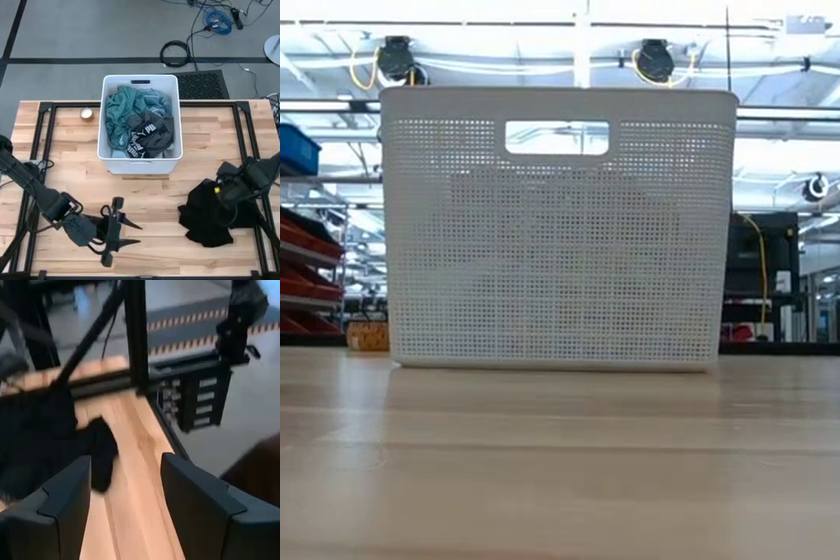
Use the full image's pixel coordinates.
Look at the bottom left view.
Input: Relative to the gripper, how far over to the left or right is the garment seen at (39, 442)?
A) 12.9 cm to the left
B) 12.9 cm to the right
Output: A)
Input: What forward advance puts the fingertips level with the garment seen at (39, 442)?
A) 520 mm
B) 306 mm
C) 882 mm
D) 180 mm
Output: B)
